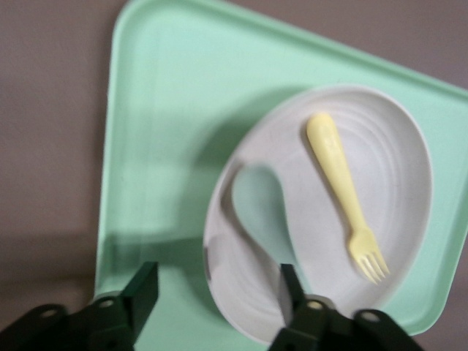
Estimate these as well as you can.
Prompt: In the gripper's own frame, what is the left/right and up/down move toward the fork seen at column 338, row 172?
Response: 8.6 centimeters to the right, then 6.3 centimeters up

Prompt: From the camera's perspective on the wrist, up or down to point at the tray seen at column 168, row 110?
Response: up

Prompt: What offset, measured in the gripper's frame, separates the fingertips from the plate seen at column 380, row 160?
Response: 13.0 centimeters to the right, then 7.1 centimeters up, then 7.6 centimeters forward

